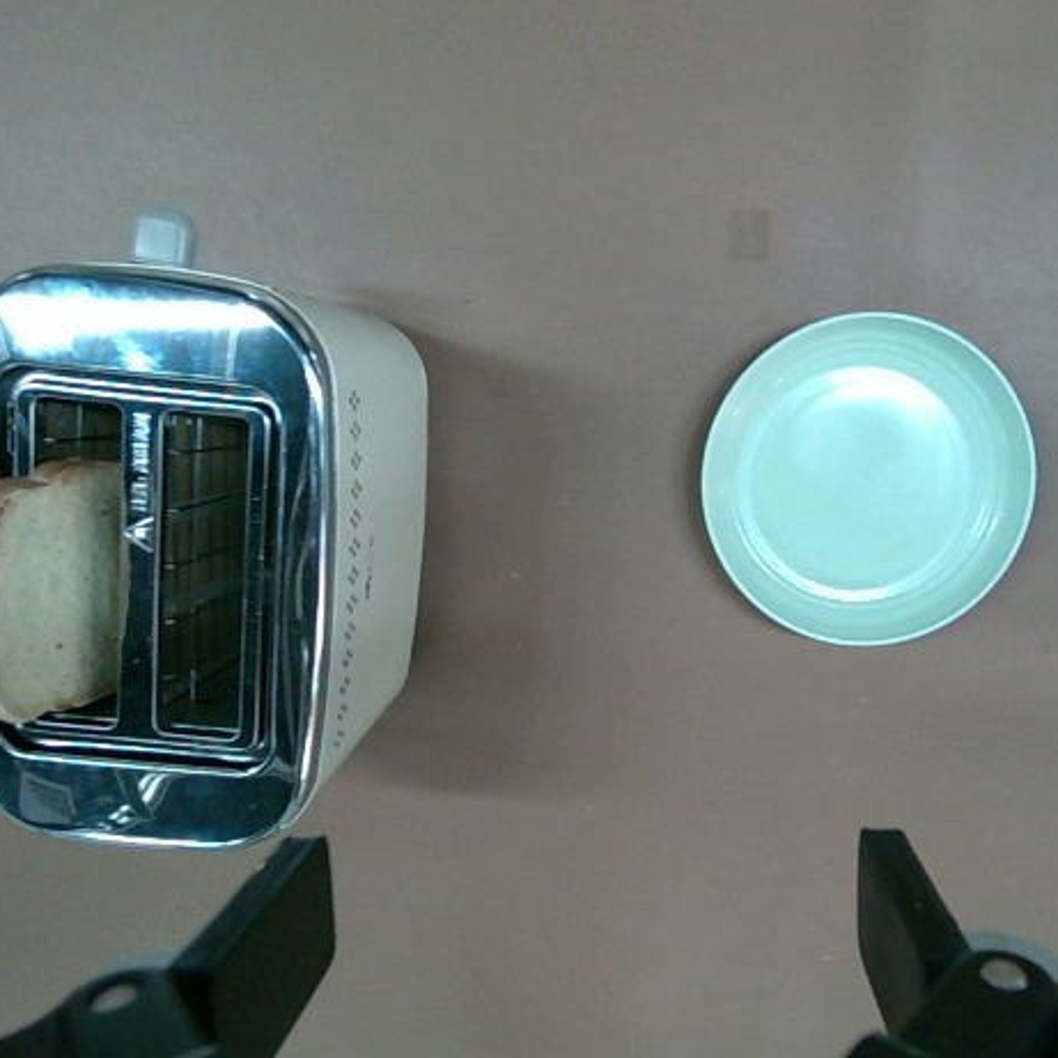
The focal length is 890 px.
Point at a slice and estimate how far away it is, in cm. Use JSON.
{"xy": [30, 565], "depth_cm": 34.6}
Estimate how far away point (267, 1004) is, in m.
0.125
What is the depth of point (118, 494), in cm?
38.2
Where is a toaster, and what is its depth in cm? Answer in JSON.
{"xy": [260, 409], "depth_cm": 35.8}
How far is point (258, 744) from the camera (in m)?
0.381
